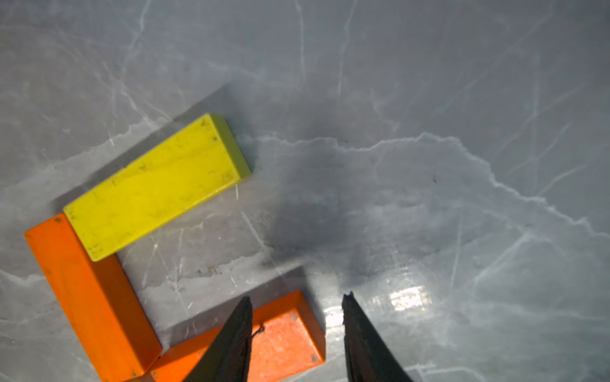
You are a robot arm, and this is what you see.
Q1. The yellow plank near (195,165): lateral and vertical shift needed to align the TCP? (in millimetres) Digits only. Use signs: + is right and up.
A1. [-45, +54]

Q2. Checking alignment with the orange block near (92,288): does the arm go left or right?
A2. left

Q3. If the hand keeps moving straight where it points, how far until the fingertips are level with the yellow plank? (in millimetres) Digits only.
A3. 24

